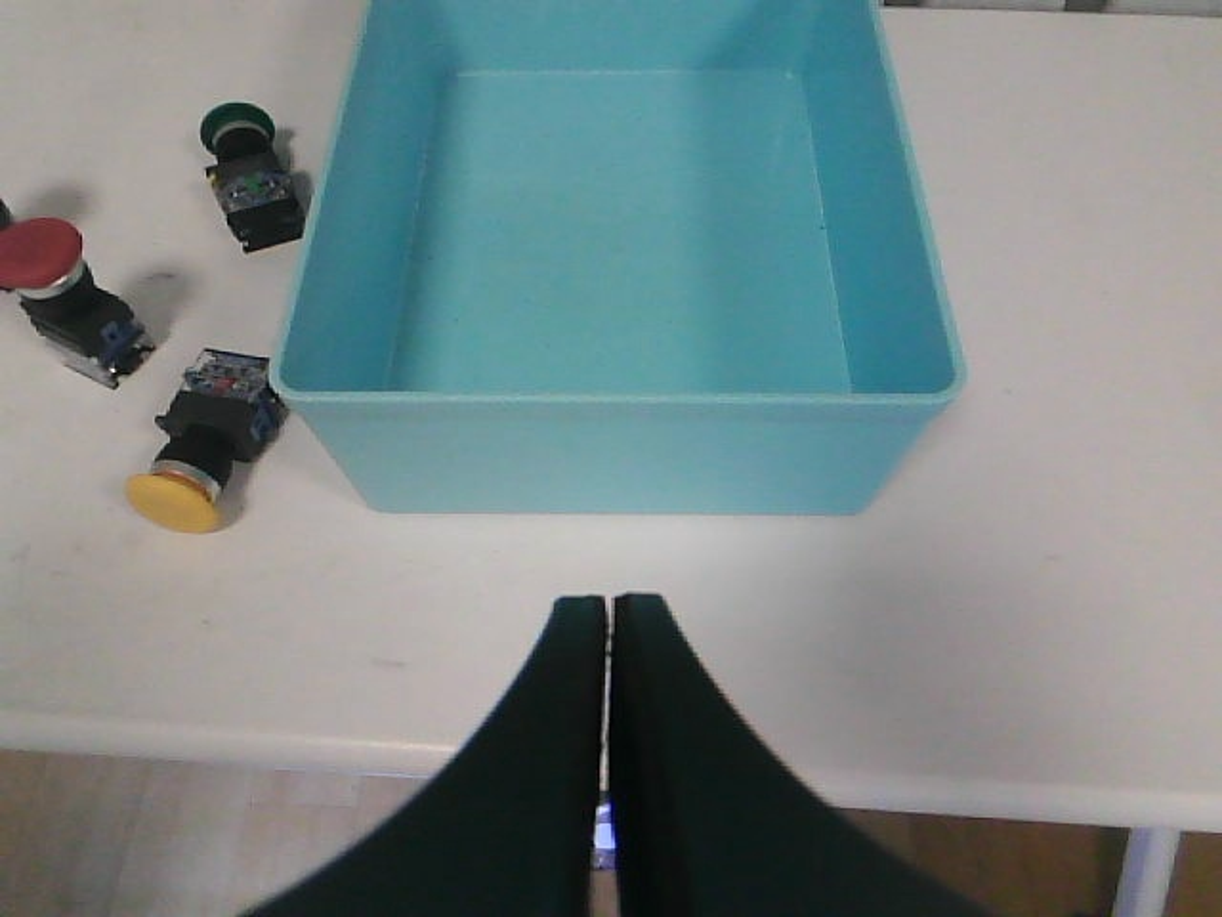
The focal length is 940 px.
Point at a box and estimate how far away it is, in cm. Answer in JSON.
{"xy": [621, 266], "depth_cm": 47.9}
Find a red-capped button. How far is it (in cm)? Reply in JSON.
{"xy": [41, 249], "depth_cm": 39.2}
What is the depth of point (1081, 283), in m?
0.476
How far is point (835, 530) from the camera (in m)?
0.404
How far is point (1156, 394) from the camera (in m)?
0.440
